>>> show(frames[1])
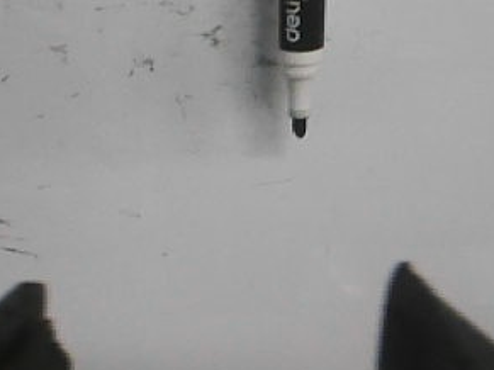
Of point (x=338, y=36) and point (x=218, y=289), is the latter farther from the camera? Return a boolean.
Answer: true
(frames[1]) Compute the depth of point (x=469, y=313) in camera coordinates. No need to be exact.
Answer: Looks like 32 cm.
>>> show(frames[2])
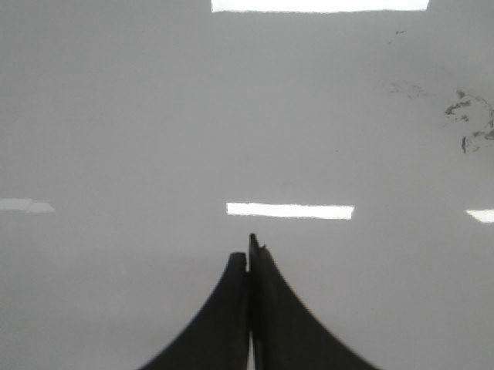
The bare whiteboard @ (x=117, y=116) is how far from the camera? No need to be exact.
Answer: I'd estimate 35 cm.
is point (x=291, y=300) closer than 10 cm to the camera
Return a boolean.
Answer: true
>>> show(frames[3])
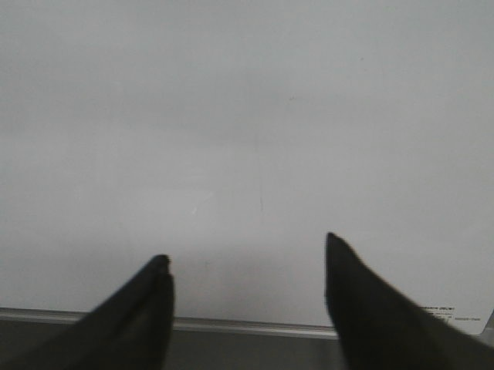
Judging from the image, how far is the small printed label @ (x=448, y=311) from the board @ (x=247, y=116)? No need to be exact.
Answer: Best guess: 29 cm.
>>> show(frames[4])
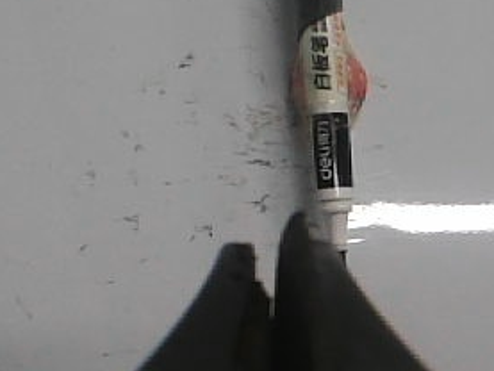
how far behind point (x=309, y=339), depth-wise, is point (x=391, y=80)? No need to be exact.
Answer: Estimated 25 cm.
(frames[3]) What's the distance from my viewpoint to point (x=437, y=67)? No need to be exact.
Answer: It's roughly 27 cm from the lens.
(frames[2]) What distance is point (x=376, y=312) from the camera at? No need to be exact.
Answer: It's 32 cm away.
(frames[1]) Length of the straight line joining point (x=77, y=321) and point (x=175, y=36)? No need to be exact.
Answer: The distance is about 12 cm.
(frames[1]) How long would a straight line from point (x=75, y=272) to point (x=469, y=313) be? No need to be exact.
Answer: Best guess: 15 cm.
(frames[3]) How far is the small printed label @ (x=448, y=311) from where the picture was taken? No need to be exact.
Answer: Estimated at 38 cm.
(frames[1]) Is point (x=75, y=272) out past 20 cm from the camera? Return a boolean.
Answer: true
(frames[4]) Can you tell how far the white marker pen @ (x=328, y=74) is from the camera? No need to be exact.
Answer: 32 cm from the camera.
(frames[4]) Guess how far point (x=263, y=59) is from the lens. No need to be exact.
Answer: Point (x=263, y=59) sits about 35 cm away.
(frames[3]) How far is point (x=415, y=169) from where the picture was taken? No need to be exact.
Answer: Roughly 31 cm.
